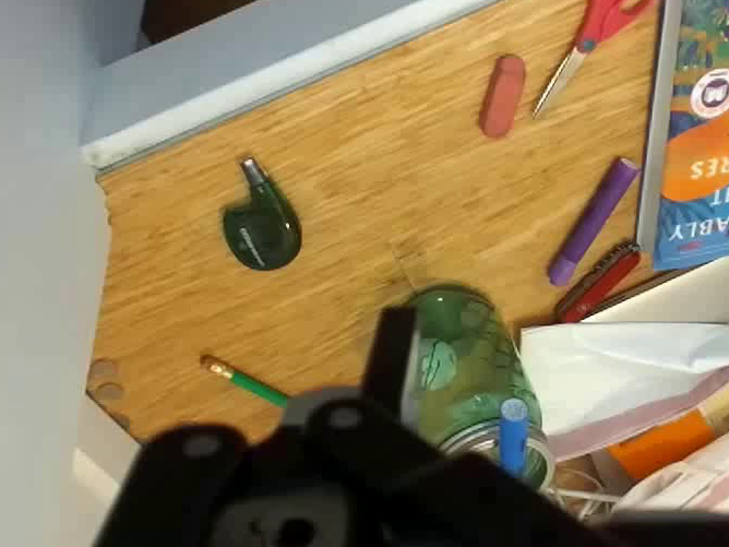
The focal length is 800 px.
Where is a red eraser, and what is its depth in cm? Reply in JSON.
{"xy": [501, 95], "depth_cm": 54.6}
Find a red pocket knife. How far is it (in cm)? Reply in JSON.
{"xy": [598, 283], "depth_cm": 67.2}
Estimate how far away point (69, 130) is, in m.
0.512
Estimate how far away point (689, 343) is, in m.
0.717
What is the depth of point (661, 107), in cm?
57.9
